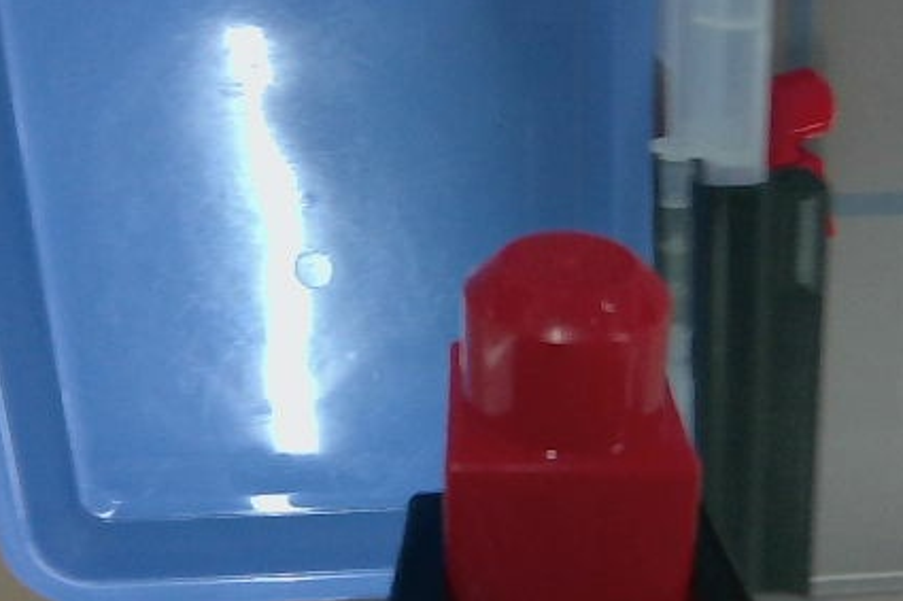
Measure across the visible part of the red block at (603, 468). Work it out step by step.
Physical size ≈ 3.1 cm
Endpoints: (447, 468), (700, 468)
Size in the image = 700 − 447 = 253 px
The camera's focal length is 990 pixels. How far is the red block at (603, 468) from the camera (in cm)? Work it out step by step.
Distance = focal length × physical size ÷ size in the image = 990 × 3.1 ÷ 253 = 12.1 cm
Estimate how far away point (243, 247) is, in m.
0.40
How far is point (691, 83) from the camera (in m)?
0.22
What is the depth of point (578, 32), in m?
0.38
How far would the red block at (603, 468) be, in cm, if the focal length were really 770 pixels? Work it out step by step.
Distance = focal length × physical size ÷ size in the image = 770 × 3.1 ÷ 253 = 9.4 cm
